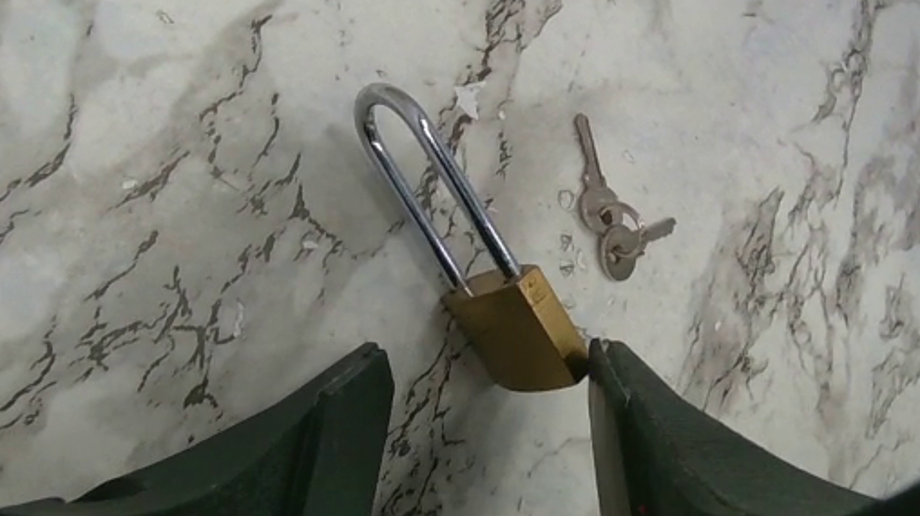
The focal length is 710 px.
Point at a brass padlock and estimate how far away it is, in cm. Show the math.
Position in the image: (507, 312)
Edges: (366, 87), (557, 388)
Apparent span = sqrt((557 - 366)^2 + (388 - 87)^2) = 356 px
Actual span: about 7.8 cm
Depth = focal length * actual span / apparent span = 710 * 7.8 / 356 = 15.6 cm
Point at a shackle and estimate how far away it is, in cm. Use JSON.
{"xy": [379, 95], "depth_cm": 15.7}
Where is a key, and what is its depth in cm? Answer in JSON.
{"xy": [620, 245], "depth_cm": 19.7}
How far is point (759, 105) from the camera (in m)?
0.251
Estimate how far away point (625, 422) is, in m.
0.100
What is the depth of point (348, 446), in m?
0.112
